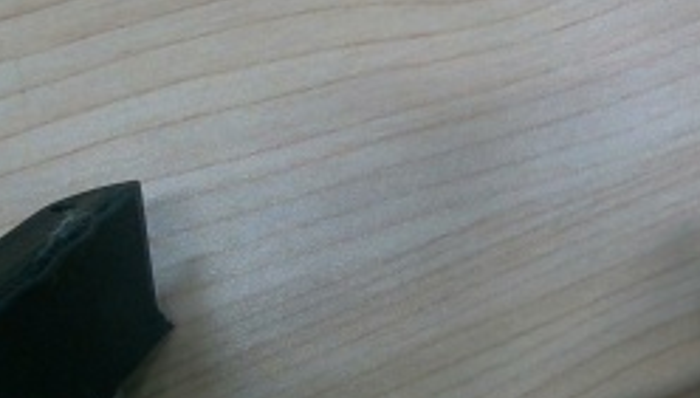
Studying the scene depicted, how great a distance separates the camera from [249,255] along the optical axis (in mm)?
104

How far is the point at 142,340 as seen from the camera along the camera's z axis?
0.286ft

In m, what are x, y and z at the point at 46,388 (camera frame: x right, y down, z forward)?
(-0.032, 0.020, 0.067)

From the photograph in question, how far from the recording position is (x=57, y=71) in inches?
4.76

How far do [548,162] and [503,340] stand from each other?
0.03 meters

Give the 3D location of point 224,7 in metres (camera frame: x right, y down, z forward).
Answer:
(-0.025, -0.039, 0.124)

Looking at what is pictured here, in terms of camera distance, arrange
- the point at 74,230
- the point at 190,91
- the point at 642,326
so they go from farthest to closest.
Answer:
the point at 190,91 → the point at 642,326 → the point at 74,230

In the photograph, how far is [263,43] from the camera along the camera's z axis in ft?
0.40

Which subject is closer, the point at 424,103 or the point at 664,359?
the point at 664,359

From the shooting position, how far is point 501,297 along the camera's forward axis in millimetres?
98

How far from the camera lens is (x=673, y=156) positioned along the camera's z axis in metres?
0.10

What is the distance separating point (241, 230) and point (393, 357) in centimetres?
3.3

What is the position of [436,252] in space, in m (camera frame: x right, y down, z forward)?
(0.015, 0.009, 0.101)

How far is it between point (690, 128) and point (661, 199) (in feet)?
0.05

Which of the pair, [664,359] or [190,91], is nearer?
[664,359]

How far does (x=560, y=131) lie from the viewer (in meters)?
0.11

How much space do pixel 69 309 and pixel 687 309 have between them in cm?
8.9

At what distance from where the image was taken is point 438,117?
0.11 meters

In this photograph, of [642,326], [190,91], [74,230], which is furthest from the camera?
[190,91]

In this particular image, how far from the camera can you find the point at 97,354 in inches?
2.94

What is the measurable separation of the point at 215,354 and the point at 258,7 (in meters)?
0.07

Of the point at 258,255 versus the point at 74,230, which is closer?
the point at 74,230
